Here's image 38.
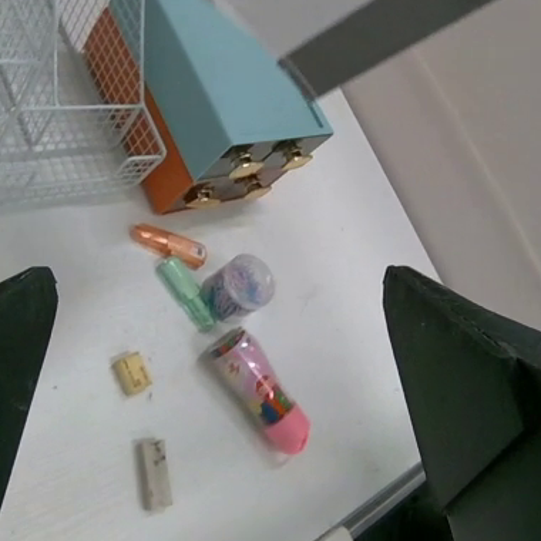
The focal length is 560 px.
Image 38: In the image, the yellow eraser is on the left.
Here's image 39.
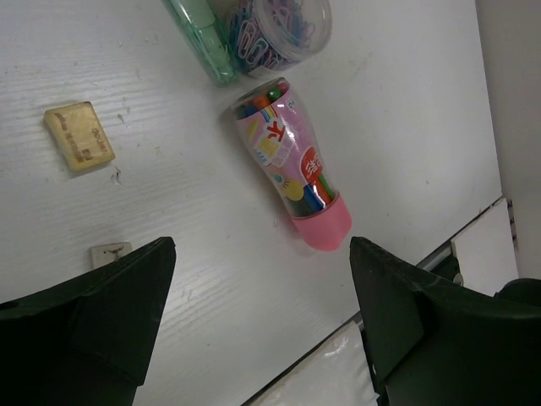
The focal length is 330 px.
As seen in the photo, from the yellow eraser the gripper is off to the right.
